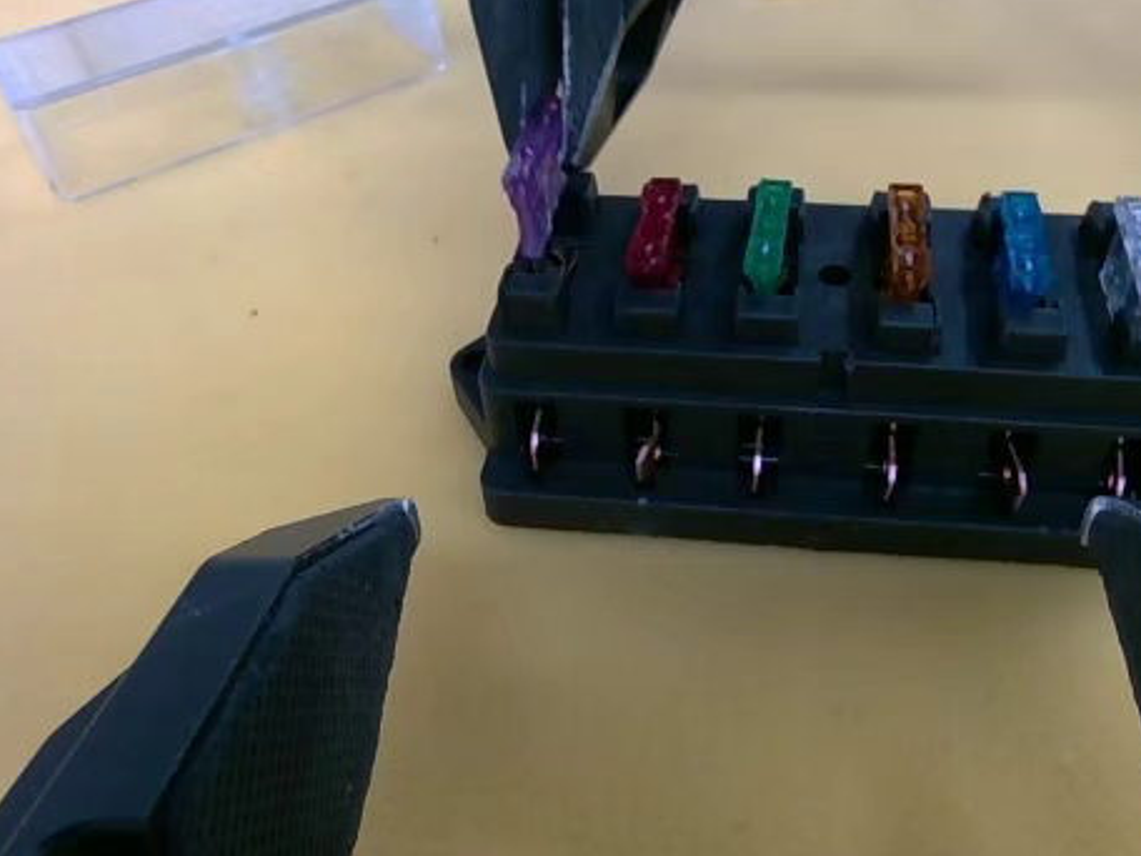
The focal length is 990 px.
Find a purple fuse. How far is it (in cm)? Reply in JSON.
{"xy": [536, 176], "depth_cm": 12.9}
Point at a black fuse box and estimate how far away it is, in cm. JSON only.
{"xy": [834, 394], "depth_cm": 13.0}
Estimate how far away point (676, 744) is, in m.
0.119
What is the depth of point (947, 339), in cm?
12.8
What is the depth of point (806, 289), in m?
0.135
